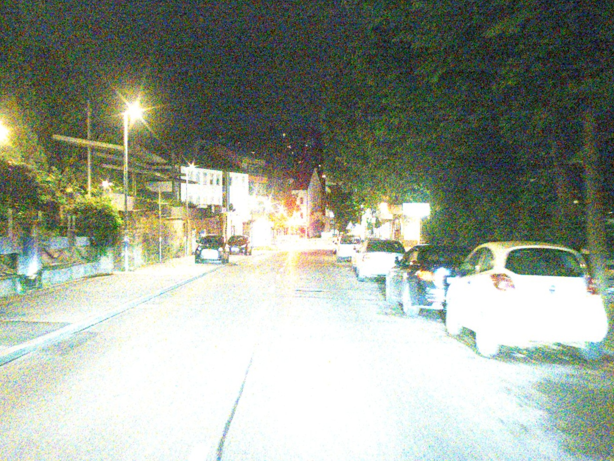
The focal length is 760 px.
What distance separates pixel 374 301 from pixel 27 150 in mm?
41142

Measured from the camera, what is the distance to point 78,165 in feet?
255

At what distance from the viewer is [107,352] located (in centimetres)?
1052

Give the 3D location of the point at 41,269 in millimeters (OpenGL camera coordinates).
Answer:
(-7140, -991, -20478)

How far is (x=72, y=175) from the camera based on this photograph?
74950 mm

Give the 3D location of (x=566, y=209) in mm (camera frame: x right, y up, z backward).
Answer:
(6816, 513, -19858)

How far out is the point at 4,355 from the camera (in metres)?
9.81

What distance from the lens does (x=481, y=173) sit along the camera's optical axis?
2591cm

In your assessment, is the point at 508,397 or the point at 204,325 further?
the point at 204,325

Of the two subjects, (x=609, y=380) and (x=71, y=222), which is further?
(x=71, y=222)

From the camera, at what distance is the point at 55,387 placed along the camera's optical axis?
8093 mm

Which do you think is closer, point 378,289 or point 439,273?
point 439,273

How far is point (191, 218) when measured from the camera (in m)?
61.8

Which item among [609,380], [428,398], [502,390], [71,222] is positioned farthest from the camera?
[71,222]

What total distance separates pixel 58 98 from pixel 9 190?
166 ft

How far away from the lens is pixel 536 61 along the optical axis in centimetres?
1293

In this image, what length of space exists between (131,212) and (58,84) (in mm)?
46475

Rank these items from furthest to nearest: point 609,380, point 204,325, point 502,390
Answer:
1. point 204,325
2. point 609,380
3. point 502,390

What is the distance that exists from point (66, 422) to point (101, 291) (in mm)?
14665

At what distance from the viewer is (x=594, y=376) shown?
8.96 m

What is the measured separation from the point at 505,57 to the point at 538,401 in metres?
9.67

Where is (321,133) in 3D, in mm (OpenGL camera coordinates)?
(842, 5296, -43870)

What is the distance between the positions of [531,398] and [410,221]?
133ft
